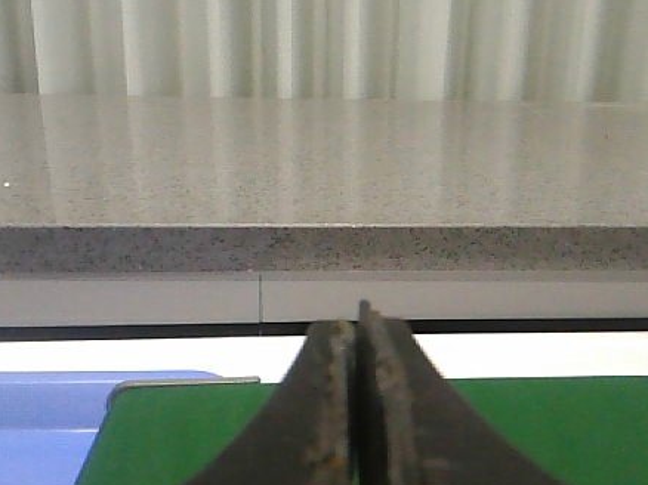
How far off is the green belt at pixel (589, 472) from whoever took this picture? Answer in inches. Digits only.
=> 13.1
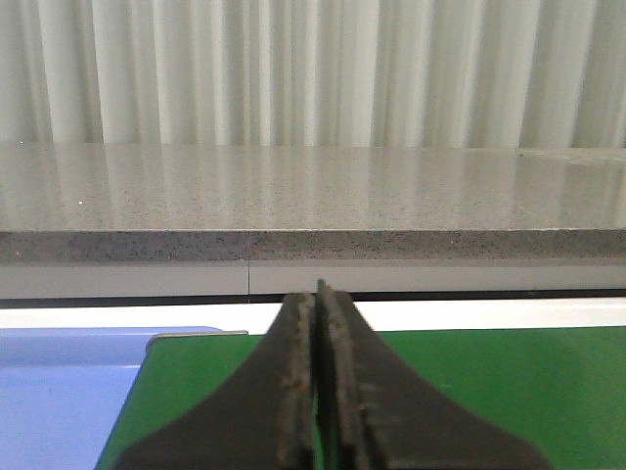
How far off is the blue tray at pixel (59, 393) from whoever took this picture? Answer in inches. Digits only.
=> 16.3
